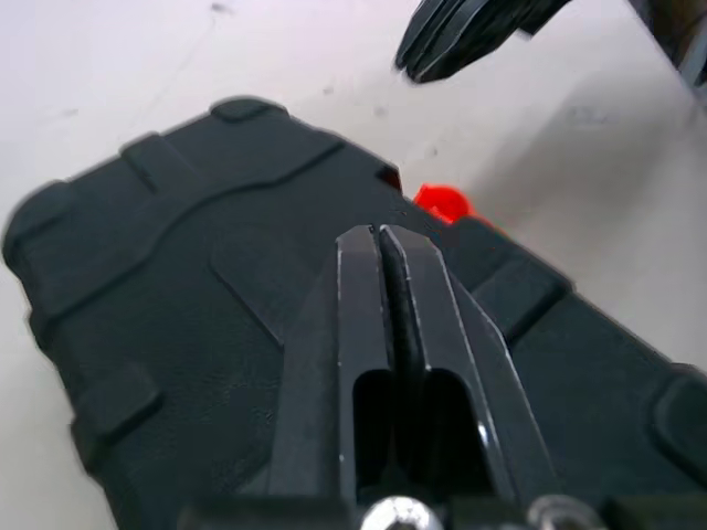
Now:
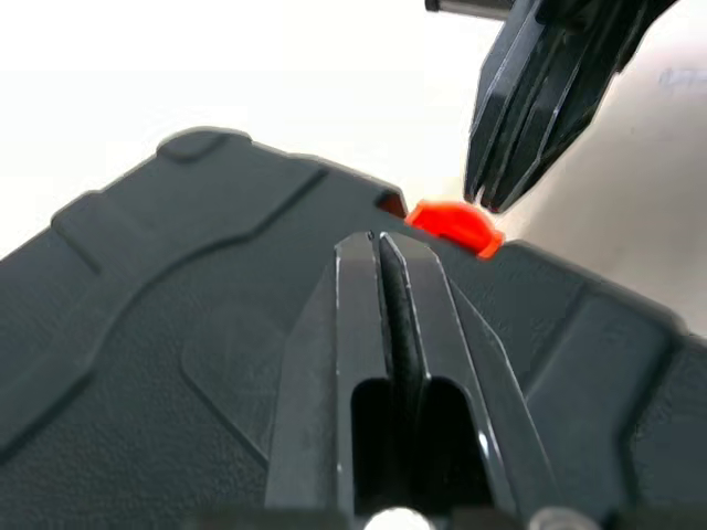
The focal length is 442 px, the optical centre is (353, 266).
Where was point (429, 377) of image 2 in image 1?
on the gripper
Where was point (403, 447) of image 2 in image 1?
on the gripper
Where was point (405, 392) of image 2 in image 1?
on the gripper
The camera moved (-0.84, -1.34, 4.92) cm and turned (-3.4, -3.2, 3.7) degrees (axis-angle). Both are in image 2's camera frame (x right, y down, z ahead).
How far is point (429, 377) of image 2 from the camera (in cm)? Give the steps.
Match in image 1: it moves with the camera, so can't triangulate
Estimated depth ≈ 5.7 cm
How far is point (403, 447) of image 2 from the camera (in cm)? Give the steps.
Match in image 1: it moves with the camera, so can't triangulate
Estimated depth ≈ 6.2 cm
